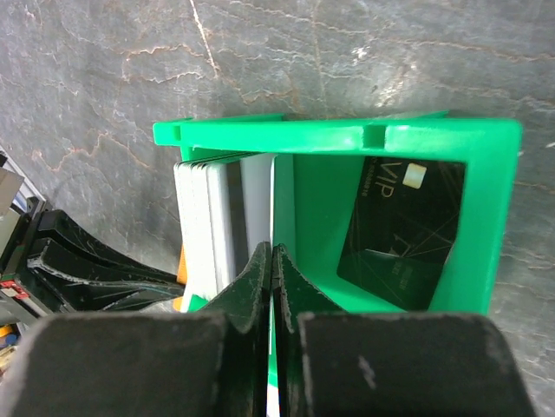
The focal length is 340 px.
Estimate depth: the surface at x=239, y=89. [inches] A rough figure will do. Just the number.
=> 9
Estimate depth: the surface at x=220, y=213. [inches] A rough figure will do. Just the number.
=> 6
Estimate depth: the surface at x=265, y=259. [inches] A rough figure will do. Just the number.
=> 5
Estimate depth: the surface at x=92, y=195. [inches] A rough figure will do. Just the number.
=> 15
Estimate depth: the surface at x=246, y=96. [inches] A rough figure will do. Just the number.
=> 9
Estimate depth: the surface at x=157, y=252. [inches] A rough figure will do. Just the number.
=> 13
